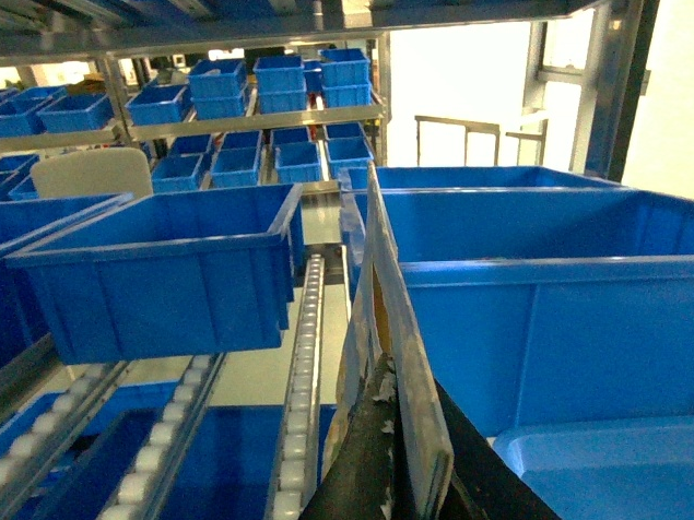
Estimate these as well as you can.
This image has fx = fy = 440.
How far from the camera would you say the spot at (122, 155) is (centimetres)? 154.6cm
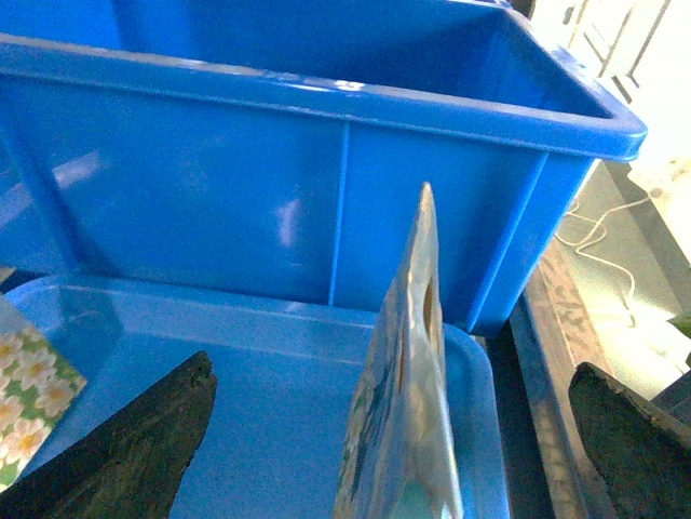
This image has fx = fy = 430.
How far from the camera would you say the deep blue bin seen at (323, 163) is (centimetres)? 22.4cm
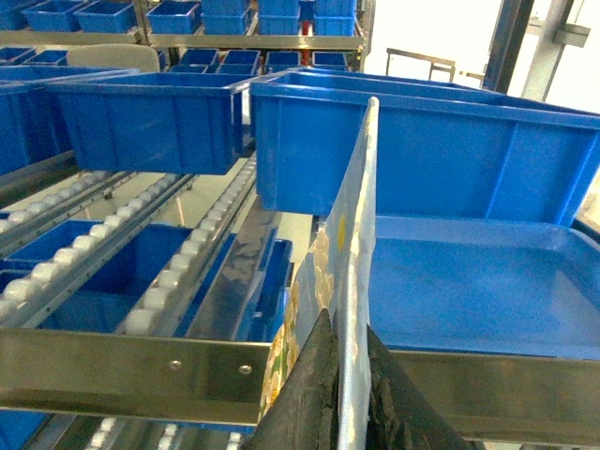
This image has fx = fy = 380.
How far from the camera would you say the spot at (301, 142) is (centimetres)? 46.9cm
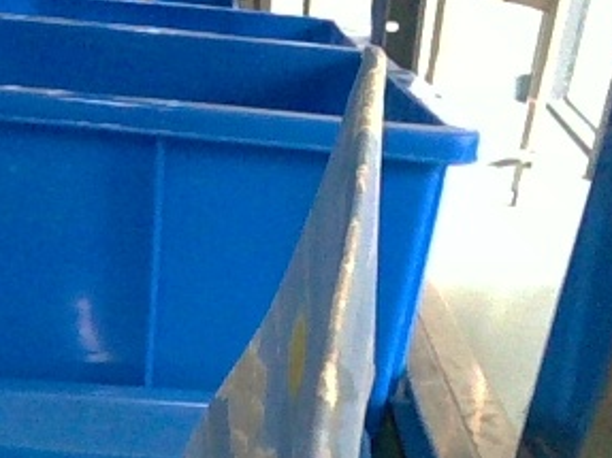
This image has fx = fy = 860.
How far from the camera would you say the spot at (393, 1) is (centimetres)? 88.9cm
